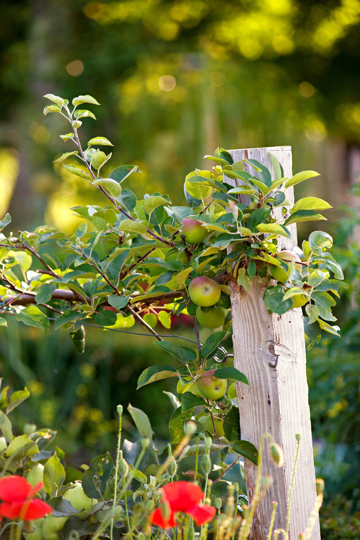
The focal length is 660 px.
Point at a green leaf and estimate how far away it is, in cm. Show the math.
Location: (53, 474)
Opposite edges: (51, 495), (55, 452)
Span in the image = √((55 − 51)² + (495 − 452)²) = 43 px
Real span ≈ 8.5 cm
Depth = focal length × real span / span in the image = 660 × 8.5 / 43 = 130.5 cm
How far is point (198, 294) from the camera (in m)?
1.187
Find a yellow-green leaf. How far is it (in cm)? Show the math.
Location: (310, 204)
Opposite edges: (292, 207), (328, 203)
Span in the image = √((328 − 292)² + (207 − 203)²) = 36 px
Real span ≈ 6.4 cm
Depth = focal length × real span / span in the image = 660 × 6.4 / 36 = 117.3 cm
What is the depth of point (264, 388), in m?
1.192
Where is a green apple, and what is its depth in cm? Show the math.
Location: (79, 500)
Opposite edges: (71, 486), (88, 515)
Span in the image = √((88 − 71)² + (515 − 486)²) = 34 px
Real span ≈ 6.8 cm
Depth = focal length × real span / span in the image = 660 × 6.8 / 34 = 132.0 cm
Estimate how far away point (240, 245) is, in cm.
118.8
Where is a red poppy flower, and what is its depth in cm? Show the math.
Location: (182, 504)
Opposite edges: (152, 513), (215, 508)
Span in the image = √((215 − 152)² + (513 − 508)²) = 63 px
Real span ≈ 8.6 cm
Depth = focal length × real span / span in the image = 660 × 8.6 / 63 = 90.1 cm
